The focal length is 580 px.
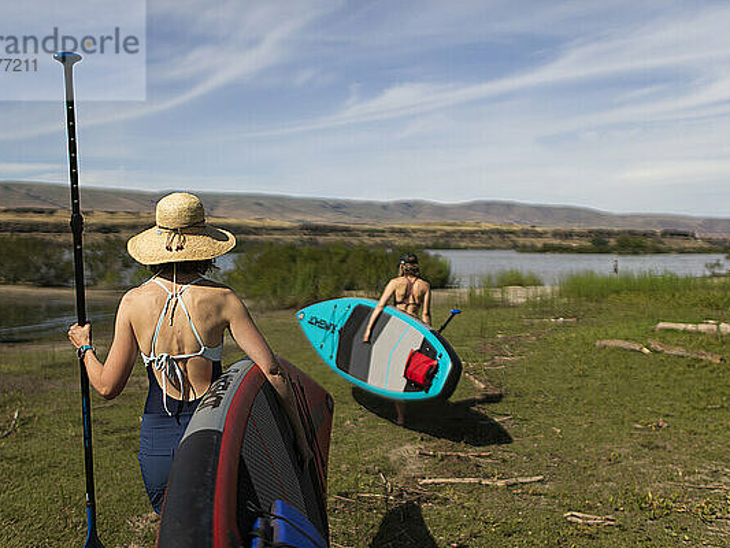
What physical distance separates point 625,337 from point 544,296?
7.12m

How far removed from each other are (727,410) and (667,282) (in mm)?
11453

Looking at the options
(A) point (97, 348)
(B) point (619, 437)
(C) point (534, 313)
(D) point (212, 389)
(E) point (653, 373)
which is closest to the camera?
(D) point (212, 389)

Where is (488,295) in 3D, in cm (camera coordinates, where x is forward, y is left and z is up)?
(1705, -357, -62)

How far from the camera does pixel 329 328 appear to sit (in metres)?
7.96

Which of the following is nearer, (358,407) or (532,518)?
(532,518)

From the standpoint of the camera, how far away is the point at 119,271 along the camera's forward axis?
20618 mm

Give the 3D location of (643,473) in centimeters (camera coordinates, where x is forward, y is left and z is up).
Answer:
(519, -244, -175)

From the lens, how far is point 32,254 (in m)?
19.4

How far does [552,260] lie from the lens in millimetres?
51548

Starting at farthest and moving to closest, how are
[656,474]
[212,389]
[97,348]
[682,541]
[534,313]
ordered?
1. [534,313]
2. [97,348]
3. [656,474]
4. [682,541]
5. [212,389]

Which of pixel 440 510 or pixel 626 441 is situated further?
pixel 626 441

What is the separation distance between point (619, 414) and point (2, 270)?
17079 mm

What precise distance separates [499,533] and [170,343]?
2816 mm

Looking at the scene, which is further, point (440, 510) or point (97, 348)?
point (97, 348)

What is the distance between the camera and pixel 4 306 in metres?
16.0

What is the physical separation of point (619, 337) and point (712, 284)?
8252 millimetres

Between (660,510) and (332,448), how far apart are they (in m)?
2.89

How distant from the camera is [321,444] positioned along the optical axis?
143 inches

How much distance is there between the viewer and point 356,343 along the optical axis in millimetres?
7511

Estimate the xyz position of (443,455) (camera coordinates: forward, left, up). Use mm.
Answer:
(5559, -737, -1719)

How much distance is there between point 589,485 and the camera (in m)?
4.94

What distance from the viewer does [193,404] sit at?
2.57m
